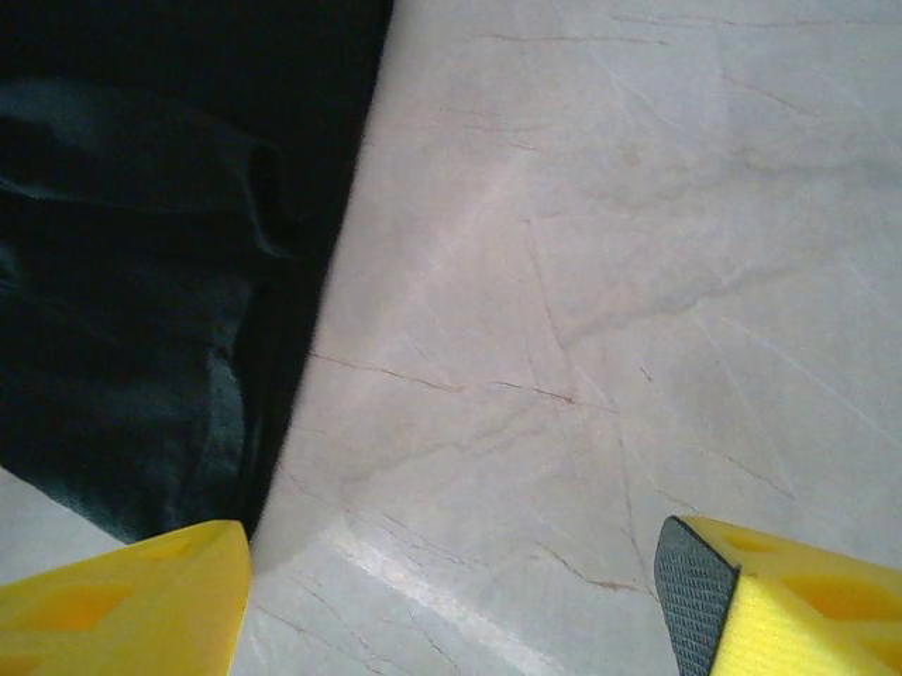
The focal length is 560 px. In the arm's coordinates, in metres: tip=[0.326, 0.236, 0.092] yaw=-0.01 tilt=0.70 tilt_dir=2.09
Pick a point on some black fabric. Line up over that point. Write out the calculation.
Black fabric: at (179, 137)
Going straight down, the gripper lands at: (558, 489)
Gap right in the image: about -0.154 m
Gap up in the image: about 0.142 m
Image right, in the arm's axes = (cos(yaw), sin(yaw)) = (cos(-0.01), sin(-0.01)) = (1.000, -0.010)
Image up, in the arm's axes = (-sin(yaw), cos(yaw)) = (0.010, 1.000)
Move = gap right * image right + gap up * image up = -0.154 * (1.000, -0.010) + 0.142 * (0.010, 1.000) = (-0.153, 0.144) m
Goal = tip + move = (0.326, 0.236) + (-0.153, 0.144) = (0.173, 0.380) m
Distance to move = sqrt((-0.153)^2 + 0.144^2) = 0.210 m
Lined up before the move (within 0.02 m)? 0.210 >= 0.02, so no
